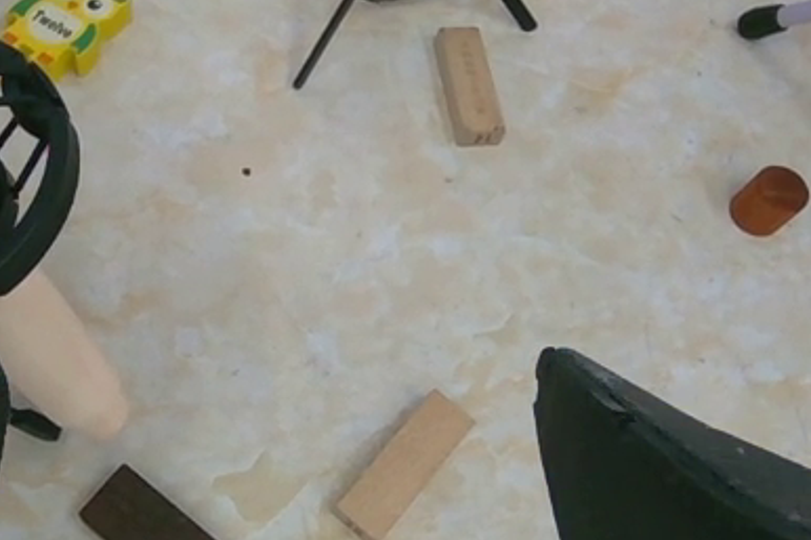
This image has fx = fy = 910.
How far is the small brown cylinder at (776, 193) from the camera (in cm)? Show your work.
Actual size ≈ 4.0 cm
Edges: (743, 227), (798, 172)
Size in the image = √((798 − 743)² + (227 − 172)²) = 78 px
Depth = focal length × actual size ÷ size in the image = 910 × 4.0 ÷ 78 = 46.7 cm
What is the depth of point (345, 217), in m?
0.487
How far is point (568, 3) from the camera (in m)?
0.575
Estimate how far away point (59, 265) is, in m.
0.459
